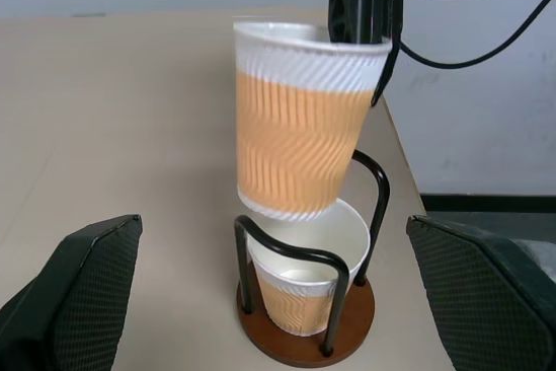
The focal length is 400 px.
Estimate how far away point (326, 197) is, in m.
0.214
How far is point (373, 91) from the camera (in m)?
0.189
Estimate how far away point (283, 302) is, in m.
0.253
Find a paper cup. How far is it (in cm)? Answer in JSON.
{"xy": [305, 86], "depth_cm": 17.4}
